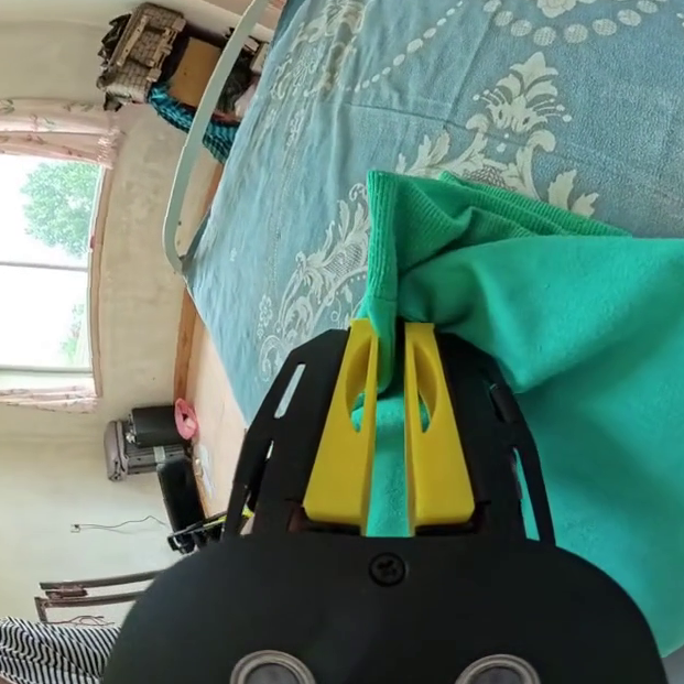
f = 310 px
| pixel <212, 278> z distance from camera | 820 mm |
| direct distance pixel <253, 80>–pixel <216, 408> | 3308 mm |
| pixel <332, 137> depth value | 416 mm |
